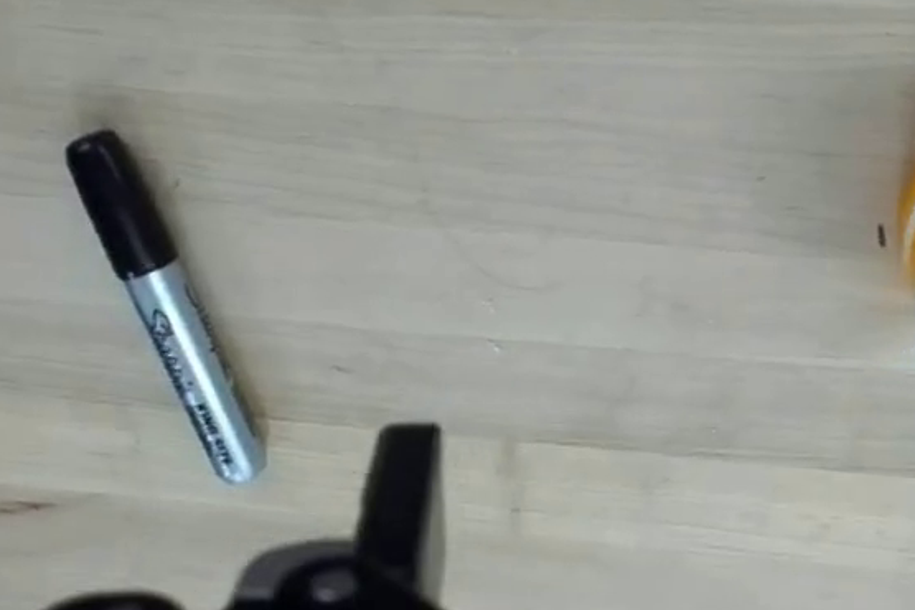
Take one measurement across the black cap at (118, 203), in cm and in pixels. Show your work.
Real size ≈ 5.0 cm
Opposite edges: (87, 136), (150, 271)
Apparent size = √((150 − 87)² + (271 − 136)²) = 149 px
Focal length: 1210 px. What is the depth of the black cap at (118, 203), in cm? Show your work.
Depth = focal length × real size / apparent size = 1210 × 5.0 / 149 = 40.6 cm
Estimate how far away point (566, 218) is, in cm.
42.5
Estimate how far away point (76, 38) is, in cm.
41.7
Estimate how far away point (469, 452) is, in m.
0.470
